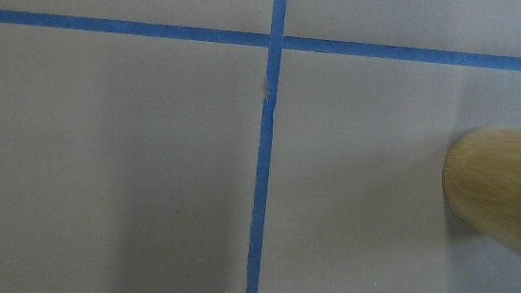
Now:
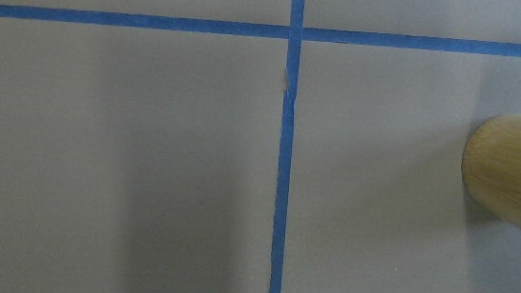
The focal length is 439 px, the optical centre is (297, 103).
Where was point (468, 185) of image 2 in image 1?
[448, 197]
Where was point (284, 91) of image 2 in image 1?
[264, 100]
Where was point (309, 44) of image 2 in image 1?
[289, 52]
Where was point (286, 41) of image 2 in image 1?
[266, 49]
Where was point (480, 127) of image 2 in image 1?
[461, 139]
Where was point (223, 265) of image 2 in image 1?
[198, 277]
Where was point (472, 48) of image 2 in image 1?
[452, 59]
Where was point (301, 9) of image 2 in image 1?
[282, 17]
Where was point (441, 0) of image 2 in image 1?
[422, 11]
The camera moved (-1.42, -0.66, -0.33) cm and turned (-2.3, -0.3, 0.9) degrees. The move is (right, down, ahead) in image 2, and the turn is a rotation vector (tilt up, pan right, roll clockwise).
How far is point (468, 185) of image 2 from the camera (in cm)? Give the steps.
In image 1: (448, 197)
Lens distortion: small
Without the rotation = (448, 197) rotated by (2.3, 0.3, -0.9) degrees = (451, 176)
Disparity in x = 451 - 468 = -17 px
Pixels from centre = 451 - 297 = 154 px
Depth = (focal length · move right - pixels from centre · move ahead) / disparity = (439 · (-1.42) - 154 · (-0.33)) / (-17) = (-623.38 - (-50.82)) / (-17) = -572.56 / (-17) = 33.7 cm
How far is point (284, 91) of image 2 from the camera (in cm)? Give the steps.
In image 1: (264, 100)
Lens distortion: small
Without the rotation = (264, 100) rotated by (2.3, 0.3, -0.9) degrees = (266, 83)
Disparity in x = 266 - 284 = -18 px
Pixels from centre = 266 - 297 = -31 px
Depth = (focal length · move right - pixels from centre · move ahead) / disparity = (439 · (-1.42) - (-31) · (-0.33)) / (-18) = (-623.38 - 10.23) / (-18) = -633.61 / (-18) = 35.2 cm
